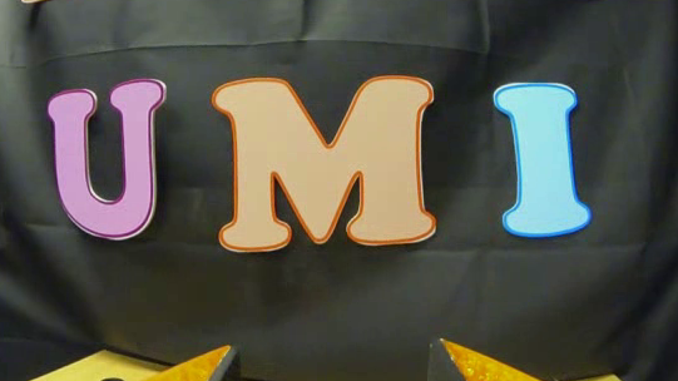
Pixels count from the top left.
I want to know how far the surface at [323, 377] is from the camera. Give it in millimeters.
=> 689 mm.
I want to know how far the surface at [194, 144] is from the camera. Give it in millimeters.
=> 652 mm.
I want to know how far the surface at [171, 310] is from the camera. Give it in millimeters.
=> 679 mm.
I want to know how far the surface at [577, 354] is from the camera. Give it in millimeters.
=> 640 mm.
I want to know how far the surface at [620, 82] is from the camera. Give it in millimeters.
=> 702 mm.
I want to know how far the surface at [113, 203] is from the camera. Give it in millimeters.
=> 647 mm.
